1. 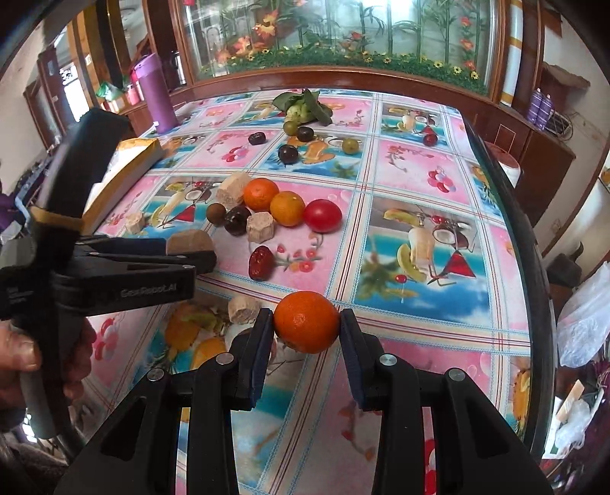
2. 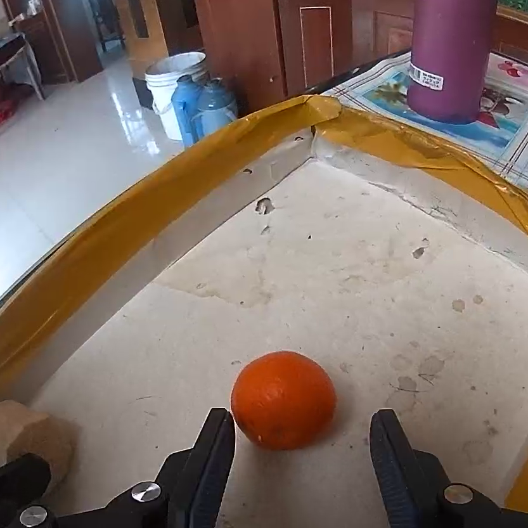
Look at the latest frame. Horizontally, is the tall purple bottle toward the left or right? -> right
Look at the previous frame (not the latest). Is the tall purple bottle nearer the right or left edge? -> left
